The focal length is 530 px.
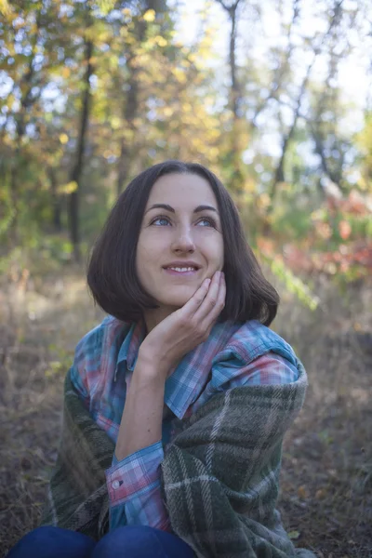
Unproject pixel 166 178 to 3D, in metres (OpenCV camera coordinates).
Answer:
(-0.07, -0.36, 1.89)

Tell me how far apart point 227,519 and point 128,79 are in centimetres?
519

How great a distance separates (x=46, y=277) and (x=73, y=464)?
4.86 meters

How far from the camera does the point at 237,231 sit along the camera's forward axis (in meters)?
1.92

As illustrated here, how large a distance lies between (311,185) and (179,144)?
1096 cm

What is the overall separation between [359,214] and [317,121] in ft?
4.74

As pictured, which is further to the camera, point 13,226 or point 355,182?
point 355,182

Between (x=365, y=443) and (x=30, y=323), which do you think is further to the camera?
(x=30, y=323)

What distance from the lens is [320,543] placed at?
2.33 m

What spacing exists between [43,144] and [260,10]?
10.2 feet

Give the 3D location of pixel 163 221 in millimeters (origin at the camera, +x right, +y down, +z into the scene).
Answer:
(-80, -200, 1853)

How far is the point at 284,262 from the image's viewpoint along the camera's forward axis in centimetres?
627

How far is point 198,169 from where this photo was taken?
6.32 ft

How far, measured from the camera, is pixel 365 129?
650cm

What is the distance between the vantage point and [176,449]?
1.52m

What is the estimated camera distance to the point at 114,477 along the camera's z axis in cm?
154

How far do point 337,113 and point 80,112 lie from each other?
3.83m

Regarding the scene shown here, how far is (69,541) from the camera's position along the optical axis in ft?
4.91

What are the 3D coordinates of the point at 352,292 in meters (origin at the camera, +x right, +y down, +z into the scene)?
(1.78, 0.14, 5.64)

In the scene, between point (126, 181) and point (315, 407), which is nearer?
point (315, 407)

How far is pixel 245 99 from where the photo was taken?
6789 millimetres

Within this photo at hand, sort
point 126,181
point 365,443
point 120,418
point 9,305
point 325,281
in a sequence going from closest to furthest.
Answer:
point 120,418
point 365,443
point 9,305
point 325,281
point 126,181

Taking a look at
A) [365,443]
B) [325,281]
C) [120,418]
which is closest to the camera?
[120,418]
